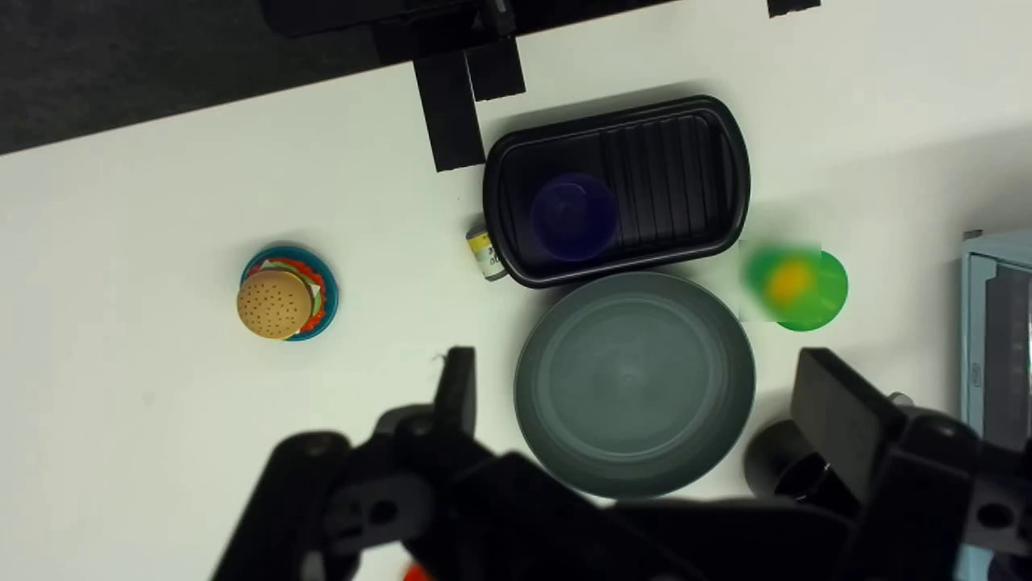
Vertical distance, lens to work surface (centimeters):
60.5
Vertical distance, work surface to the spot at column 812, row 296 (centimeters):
6.1
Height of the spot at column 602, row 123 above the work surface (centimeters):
1.8
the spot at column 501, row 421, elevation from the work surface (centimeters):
0.0
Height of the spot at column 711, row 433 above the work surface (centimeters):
1.6
